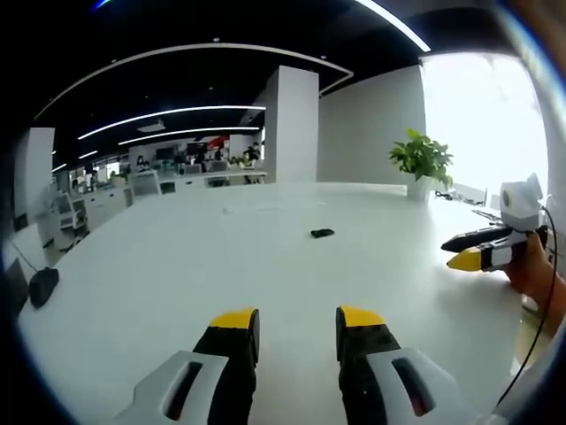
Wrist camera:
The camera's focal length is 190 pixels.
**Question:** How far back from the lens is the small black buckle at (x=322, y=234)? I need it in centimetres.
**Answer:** 33.4 centimetres.

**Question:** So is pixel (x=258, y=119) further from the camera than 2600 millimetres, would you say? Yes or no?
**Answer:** Yes.

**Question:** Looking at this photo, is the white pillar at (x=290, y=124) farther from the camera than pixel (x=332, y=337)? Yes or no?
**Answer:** Yes.

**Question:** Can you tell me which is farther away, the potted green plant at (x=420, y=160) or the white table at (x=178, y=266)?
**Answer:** The potted green plant.

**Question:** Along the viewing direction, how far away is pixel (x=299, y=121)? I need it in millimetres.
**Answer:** 2404 millimetres.

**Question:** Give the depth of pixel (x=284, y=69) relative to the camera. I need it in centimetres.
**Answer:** 202.3 centimetres.

